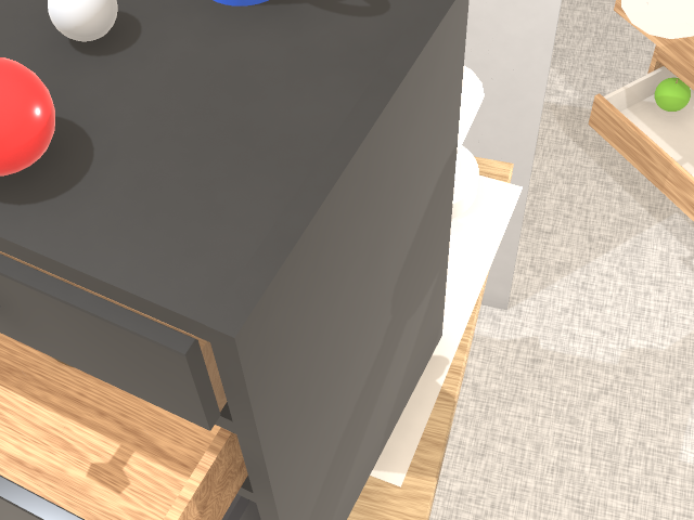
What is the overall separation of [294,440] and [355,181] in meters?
0.19

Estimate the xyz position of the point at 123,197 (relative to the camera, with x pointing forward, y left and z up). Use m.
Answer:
(0.550, 0.126, 0.035)

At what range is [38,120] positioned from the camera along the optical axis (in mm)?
533

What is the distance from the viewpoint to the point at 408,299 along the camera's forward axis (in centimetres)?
81.5

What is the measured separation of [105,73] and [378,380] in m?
0.35

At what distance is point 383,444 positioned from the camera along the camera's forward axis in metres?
0.94

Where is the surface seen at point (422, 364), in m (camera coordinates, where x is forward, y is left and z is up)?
(0.972, -0.074, -0.103)

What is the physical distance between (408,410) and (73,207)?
0.50 meters

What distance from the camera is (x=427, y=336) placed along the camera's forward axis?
0.95m

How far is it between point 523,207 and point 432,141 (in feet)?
3.27

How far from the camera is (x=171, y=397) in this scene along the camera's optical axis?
0.57 metres

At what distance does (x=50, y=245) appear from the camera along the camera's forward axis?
532mm

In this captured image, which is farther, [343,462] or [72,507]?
[343,462]

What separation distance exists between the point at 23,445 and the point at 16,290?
7.47 inches

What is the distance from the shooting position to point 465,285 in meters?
1.05

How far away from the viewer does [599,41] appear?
2.37 m

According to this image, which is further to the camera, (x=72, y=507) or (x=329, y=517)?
(x=329, y=517)

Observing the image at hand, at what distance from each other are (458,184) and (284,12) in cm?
48.6

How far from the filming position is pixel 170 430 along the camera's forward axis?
0.70 meters

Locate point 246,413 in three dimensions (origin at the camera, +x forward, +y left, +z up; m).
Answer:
(0.563, 0.057, -0.088)
